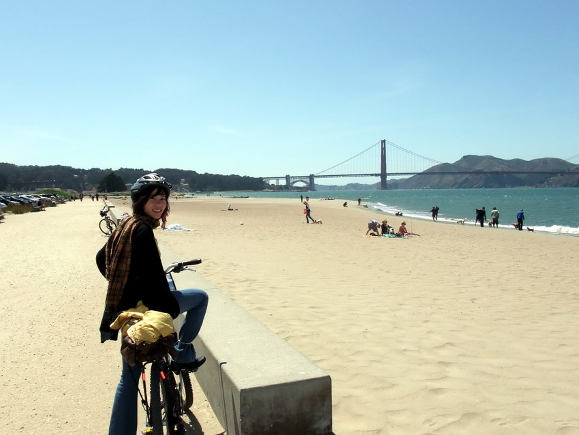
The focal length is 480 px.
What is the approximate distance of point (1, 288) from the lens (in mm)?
7389

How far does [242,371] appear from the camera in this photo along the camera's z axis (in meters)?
2.67

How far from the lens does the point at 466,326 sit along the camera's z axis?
5119mm

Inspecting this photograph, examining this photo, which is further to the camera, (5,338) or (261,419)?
(5,338)

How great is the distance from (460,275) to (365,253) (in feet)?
11.3

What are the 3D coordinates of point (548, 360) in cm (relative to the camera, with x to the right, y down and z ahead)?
(221, 122, 407)

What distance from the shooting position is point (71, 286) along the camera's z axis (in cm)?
753

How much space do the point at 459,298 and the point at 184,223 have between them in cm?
1769

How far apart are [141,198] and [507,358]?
131 inches

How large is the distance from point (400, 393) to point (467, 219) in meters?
33.9

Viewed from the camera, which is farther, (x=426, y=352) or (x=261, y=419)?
(x=426, y=352)

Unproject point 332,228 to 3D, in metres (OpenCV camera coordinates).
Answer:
(1.93, 0.47, 21.26)

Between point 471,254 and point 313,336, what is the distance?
27.2 feet

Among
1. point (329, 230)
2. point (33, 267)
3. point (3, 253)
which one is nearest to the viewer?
point (33, 267)

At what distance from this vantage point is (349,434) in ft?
9.21

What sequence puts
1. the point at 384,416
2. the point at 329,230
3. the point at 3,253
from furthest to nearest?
the point at 329,230 > the point at 3,253 > the point at 384,416

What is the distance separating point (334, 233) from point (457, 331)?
43.1 feet

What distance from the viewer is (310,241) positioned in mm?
14782

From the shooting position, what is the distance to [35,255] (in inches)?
426

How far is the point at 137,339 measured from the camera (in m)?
2.25

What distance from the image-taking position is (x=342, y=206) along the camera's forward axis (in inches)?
2094

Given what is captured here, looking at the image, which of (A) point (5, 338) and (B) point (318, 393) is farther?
(A) point (5, 338)

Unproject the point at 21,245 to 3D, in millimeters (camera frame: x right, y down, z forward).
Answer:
(-7077, 730, 12688)
